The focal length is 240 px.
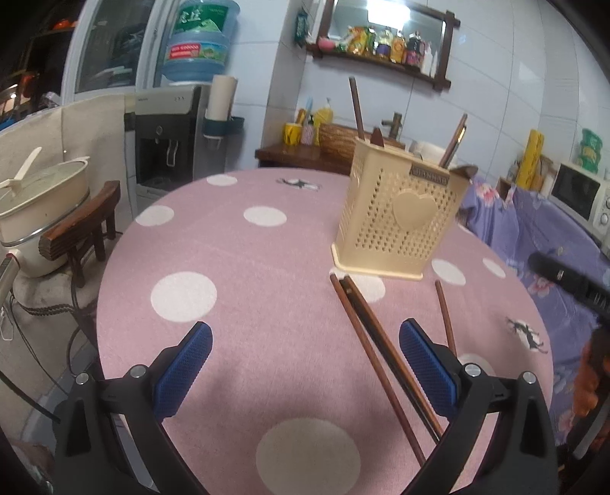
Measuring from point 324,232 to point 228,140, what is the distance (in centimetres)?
80.8

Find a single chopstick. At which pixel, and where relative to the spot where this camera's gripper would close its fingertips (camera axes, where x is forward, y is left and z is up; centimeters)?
(446, 315), offset (11.5, -17.5, -4.0)

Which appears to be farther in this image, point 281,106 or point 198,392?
point 281,106

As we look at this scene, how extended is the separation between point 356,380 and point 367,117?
1.26 metres

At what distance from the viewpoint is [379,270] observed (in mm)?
295

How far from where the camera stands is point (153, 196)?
79.1 centimetres

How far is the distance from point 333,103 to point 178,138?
2.728 feet

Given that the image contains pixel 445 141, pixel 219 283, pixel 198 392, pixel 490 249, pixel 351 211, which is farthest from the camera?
pixel 445 141

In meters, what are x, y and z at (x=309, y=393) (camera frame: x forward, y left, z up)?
(0.155, -0.003, -0.104)

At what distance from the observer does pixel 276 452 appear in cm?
11.2

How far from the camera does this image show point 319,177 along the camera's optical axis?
624 millimetres

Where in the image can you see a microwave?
(579, 193)

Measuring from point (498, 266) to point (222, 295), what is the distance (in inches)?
22.13

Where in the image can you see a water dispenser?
[167,141]

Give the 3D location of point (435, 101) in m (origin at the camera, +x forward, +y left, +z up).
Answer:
(0.909, -0.702, 0.830)

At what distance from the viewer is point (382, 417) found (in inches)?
5.59

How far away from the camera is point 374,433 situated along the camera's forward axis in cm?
13.0

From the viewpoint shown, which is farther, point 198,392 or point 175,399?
point 198,392

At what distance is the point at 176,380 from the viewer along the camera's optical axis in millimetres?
68

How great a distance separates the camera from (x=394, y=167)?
0.21m

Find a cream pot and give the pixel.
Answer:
(41, 198)

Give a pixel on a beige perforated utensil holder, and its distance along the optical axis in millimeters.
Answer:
[401, 213], 243 millimeters

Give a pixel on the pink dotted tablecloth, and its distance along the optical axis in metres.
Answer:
[248, 267], 0.263 metres
